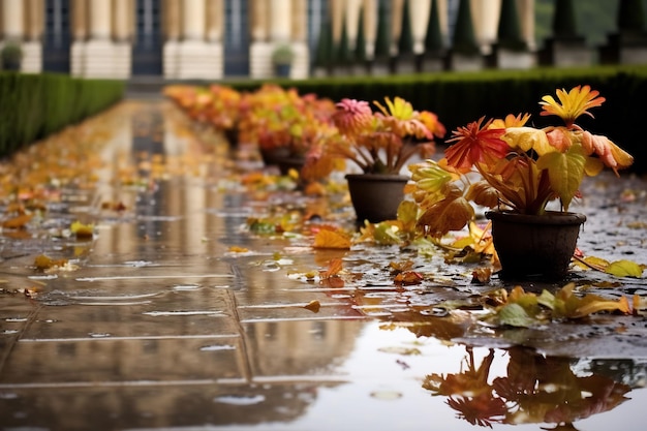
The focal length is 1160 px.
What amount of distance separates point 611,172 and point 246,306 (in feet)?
31.3

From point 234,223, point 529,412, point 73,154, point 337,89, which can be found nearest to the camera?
point 529,412

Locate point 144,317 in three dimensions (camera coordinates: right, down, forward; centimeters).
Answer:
(-69, 40, 448)

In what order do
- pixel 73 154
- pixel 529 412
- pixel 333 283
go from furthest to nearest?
1. pixel 73 154
2. pixel 333 283
3. pixel 529 412

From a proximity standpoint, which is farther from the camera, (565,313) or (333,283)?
(333,283)

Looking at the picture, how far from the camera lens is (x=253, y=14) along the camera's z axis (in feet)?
203

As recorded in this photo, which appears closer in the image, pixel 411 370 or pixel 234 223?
pixel 411 370

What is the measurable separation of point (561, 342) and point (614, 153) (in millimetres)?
1423

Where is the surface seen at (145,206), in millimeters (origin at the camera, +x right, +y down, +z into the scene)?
(-1388, -72, 9016)

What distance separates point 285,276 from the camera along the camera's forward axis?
5527 mm

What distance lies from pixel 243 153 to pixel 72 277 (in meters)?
10.8

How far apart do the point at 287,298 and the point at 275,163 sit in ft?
26.0

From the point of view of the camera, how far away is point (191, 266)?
5.89m

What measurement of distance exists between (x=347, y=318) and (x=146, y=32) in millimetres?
61057

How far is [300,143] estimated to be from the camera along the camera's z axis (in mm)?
11211

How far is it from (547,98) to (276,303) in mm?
1581

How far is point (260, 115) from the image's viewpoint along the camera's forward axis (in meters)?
13.0

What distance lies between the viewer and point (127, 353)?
3.88 meters

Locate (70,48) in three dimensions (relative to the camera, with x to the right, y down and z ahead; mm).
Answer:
(-13819, -9156, 63312)

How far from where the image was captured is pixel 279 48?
198ft

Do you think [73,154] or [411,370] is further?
[73,154]

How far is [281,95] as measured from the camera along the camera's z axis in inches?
535

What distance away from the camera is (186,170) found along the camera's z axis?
1301 centimetres
